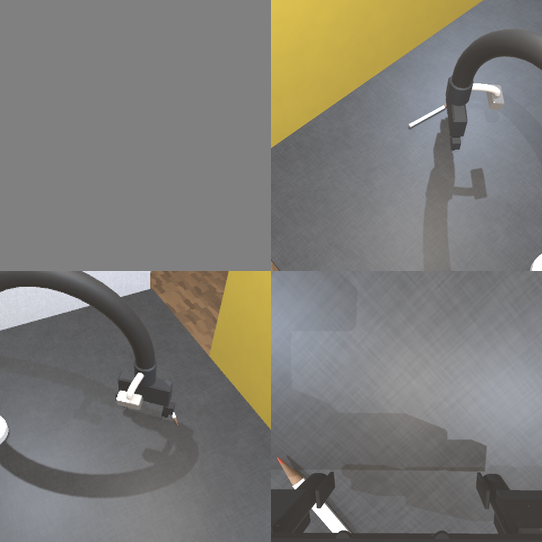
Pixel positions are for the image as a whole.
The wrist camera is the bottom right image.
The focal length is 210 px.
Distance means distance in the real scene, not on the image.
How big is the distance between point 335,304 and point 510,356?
10.8 centimetres

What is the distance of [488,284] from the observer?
11.4cm

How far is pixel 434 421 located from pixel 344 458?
0.066 m

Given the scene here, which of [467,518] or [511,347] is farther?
[467,518]

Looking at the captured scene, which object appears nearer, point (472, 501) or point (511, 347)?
point (511, 347)

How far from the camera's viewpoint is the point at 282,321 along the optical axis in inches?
5.05

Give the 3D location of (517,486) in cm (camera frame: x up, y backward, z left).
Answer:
(-5.6, -14.0, -7.8)

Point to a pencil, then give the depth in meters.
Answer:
(322, 512), 0.146 meters

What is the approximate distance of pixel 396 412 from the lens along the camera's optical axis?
0.135 m

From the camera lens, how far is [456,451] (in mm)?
137

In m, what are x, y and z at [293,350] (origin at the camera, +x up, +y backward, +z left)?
(0.034, -0.132, 0.068)

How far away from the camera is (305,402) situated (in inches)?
5.45

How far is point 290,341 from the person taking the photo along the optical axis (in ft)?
0.428

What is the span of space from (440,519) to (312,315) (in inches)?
6.26

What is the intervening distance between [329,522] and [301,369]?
10.5 cm

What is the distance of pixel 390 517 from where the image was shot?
153mm

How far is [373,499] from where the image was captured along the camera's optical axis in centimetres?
15.1
